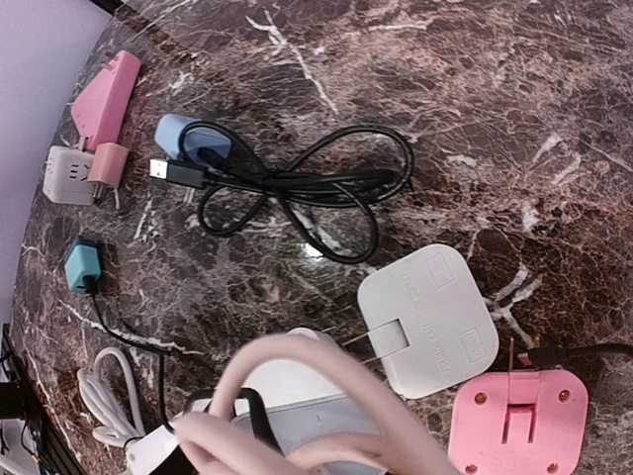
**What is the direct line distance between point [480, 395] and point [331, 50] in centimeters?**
23

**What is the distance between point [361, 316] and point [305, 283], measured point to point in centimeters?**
4

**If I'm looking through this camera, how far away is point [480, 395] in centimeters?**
13

